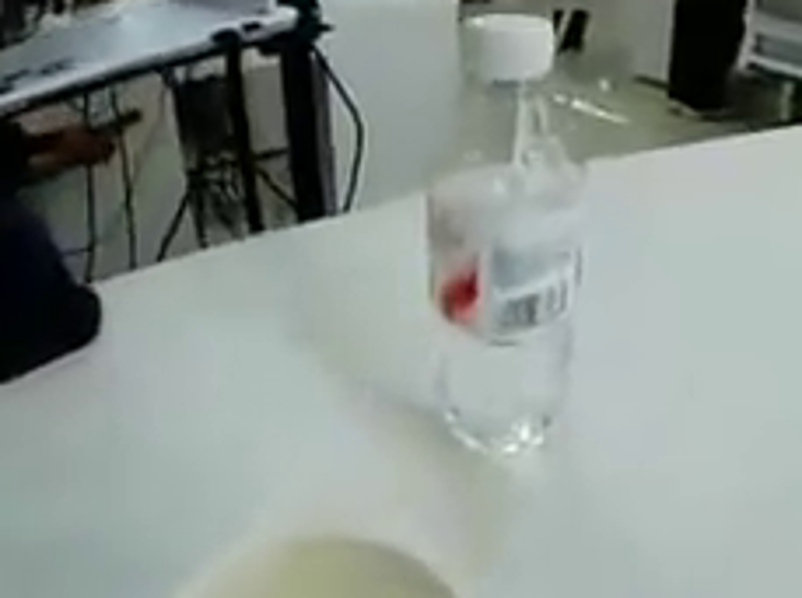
Given that the cup won't move, must the bottle go left or right to reach it?
=> Left
In the image, is the cup down or up with respect to the bottle?
=> Down
Would a 100 millimetres gap between the fingers be too small for the bottle?
=> No
Which is true of the bottle compared with the cup: it is farther from the camera, or it is closer to the camera?
=> Farther
